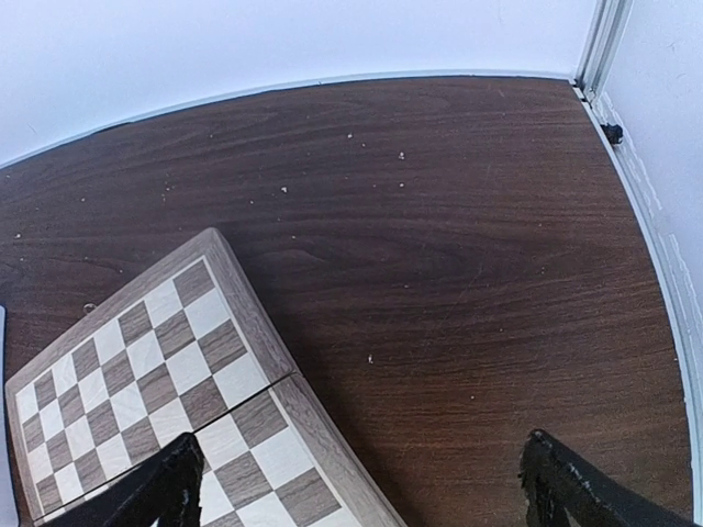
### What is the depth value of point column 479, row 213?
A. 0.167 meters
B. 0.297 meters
B.

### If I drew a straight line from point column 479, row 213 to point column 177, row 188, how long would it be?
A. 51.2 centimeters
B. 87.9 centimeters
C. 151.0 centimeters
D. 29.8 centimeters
D.

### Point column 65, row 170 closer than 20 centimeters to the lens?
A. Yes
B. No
B.

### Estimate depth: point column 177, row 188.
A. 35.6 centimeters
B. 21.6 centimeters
A.

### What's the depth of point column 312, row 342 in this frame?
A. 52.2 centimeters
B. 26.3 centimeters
B.

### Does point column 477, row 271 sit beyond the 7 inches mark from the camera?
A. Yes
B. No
A.

